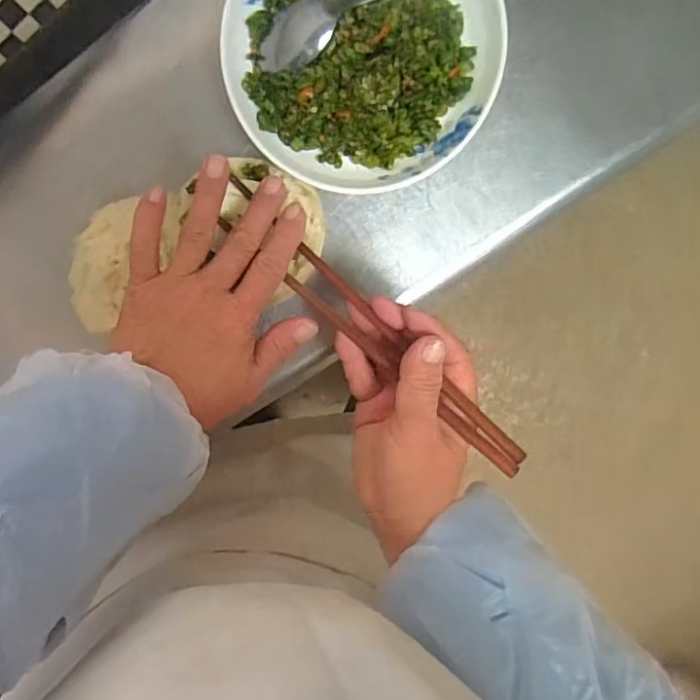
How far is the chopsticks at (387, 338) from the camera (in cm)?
33.9
